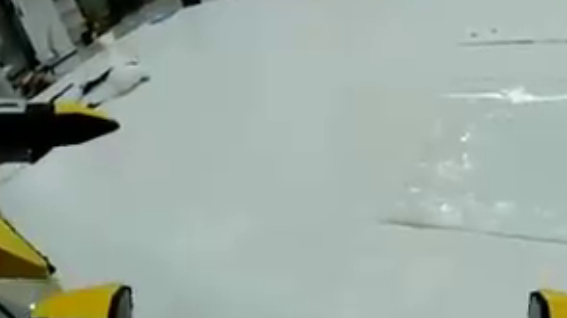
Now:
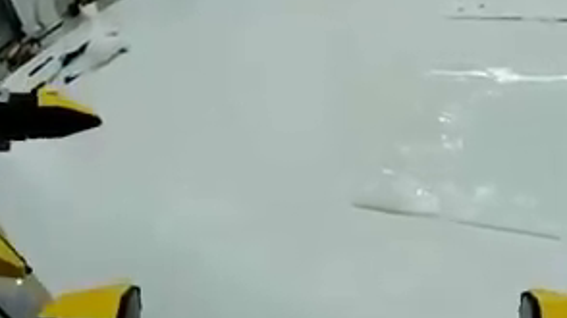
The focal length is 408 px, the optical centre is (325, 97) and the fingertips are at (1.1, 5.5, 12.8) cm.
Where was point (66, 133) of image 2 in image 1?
[85, 140]
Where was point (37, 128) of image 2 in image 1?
[56, 138]
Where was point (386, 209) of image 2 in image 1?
[409, 223]
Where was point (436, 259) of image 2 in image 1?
[458, 268]
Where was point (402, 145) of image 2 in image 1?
[419, 164]
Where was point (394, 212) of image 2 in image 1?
[417, 227]
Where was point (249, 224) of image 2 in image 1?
[274, 241]
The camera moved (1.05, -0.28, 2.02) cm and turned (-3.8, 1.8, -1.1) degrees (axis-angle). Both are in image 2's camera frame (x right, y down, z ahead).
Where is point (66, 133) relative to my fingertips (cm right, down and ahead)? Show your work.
In image 1: (85, 140)
Lens distortion: too large to triangulate
Estimated depth: about 23.6 cm
Right of the camera: about -17.6 cm
Down from the camera: about 2.5 cm
From the fingertips = (right, down, depth) - fingertips = (-17.6, 2.5, 23.6) - (1.1, 5.5, 12.8) = (-18.7, -3.0, 10.8) cm
Would the fingertips close on that exact spot? no
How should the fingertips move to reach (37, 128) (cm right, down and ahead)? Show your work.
In image 1: (56, 138)
Lens distortion: too large to triangulate
Estimated depth: about 22.4 cm
Right of the camera: about -19.4 cm
Down from the camera: about 2.1 cm
From the fingertips = (right, down, depth) - fingertips = (-19.4, 2.1, 22.4) - (1.1, 5.5, 12.8) = (-20.5, -3.4, 9.6) cm
Would the fingertips close on that exact spot? no
